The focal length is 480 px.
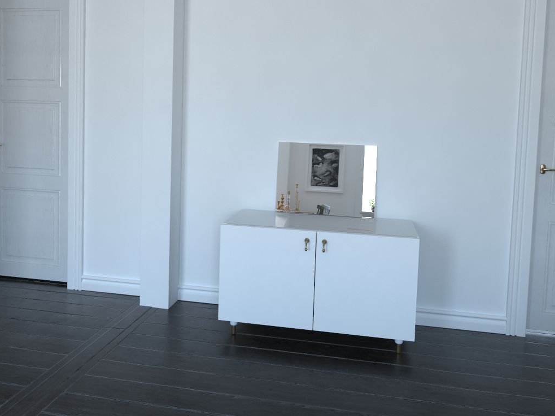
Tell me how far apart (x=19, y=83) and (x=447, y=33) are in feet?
10.9

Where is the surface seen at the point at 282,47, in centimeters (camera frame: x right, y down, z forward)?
(4, -115, 333)

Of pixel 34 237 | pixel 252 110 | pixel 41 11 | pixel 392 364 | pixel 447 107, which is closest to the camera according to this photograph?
pixel 392 364

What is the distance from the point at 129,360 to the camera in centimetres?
286

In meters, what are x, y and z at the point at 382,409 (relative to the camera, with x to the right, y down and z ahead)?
(0.51, 0.97, 2.48)

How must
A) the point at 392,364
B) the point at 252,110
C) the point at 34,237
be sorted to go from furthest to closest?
the point at 34,237, the point at 252,110, the point at 392,364

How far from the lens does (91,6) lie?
353 centimetres

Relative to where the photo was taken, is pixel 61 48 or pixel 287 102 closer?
pixel 287 102

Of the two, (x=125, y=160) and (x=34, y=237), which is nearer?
(x=125, y=160)

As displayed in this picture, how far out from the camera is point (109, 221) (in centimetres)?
380

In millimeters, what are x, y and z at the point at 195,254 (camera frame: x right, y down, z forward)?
(-624, 346, 3709)

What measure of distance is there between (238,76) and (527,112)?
197 centimetres

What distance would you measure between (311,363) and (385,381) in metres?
0.42

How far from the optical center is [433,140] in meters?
3.25

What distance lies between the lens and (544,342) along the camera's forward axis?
129 inches

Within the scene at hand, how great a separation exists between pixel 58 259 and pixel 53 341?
111cm

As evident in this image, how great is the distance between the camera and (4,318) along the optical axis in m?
3.36

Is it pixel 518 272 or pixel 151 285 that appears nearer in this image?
pixel 518 272

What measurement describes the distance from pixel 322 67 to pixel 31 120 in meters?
2.39

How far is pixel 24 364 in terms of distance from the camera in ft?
9.11

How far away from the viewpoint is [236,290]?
3.09m

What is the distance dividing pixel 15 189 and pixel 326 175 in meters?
2.58

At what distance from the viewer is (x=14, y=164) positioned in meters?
3.93
